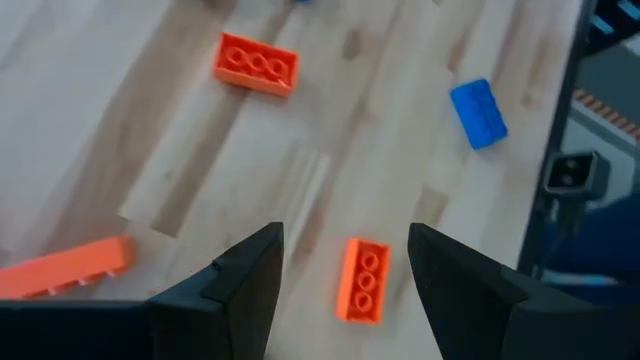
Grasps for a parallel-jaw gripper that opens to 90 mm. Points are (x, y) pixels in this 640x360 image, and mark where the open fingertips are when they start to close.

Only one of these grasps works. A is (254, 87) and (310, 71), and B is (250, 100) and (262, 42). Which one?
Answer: B

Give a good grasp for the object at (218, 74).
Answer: [[236, 21], [275, 121]]

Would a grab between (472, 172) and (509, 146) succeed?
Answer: No

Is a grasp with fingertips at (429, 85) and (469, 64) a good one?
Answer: No

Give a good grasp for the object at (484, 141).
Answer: [[457, 76], [491, 155]]

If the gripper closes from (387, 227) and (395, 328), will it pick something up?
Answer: No

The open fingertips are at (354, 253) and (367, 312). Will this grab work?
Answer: No

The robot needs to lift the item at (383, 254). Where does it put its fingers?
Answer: [[331, 274], [390, 282]]

